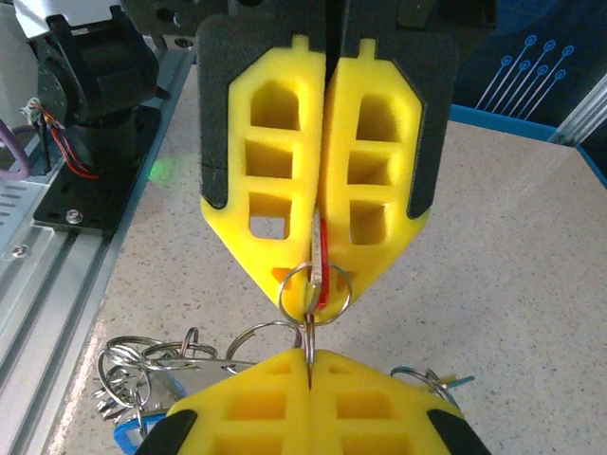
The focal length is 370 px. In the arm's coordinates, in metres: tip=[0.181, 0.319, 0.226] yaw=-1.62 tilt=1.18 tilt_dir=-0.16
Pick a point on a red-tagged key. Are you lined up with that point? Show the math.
Red-tagged key: at (321, 251)
Going straight down, the gripper lands at: (310, 369)
Error right in the image ≈ -0.005 m (measured parallel to the ground, though from here the point appears right of the landing spot)
Error up in the image ≈ 0.017 m
Image right, in the arm's axes = (cos(yaw), sin(yaw)) = (cos(-1.62), sin(-1.62)) = (-0.049, -0.999)
Image up, in the arm's axes = (-sin(yaw), cos(yaw)) = (0.999, -0.049)
Move = error right × image right + error up × image up = -0.005 × (-0.049, -0.999) + 0.017 × (0.999, -0.049) = (0.017, 0.004) m
Target = tip + move = (0.181, 0.319) + (0.017, 0.004) = (0.198, 0.323) m
Distance to move = √(0.017² + 0.004²) = 0.017 m
Lined up (within 0.02 m)? 0.017 < 0.02, so yes
